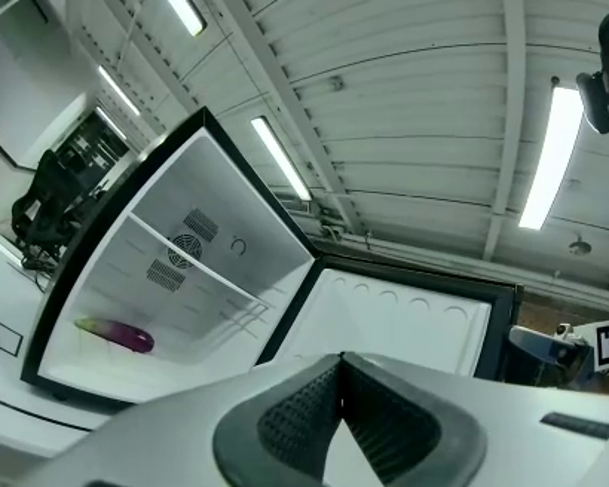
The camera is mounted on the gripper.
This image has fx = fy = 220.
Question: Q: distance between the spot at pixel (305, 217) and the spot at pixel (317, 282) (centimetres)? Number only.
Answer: 330

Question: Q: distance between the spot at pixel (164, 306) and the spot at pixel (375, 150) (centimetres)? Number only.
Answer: 231

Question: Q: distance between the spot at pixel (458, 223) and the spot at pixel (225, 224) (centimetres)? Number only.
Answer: 270

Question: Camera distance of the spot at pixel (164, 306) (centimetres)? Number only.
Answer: 50

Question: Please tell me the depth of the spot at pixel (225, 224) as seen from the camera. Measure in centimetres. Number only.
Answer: 59

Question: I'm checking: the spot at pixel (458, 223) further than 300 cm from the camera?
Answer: No.

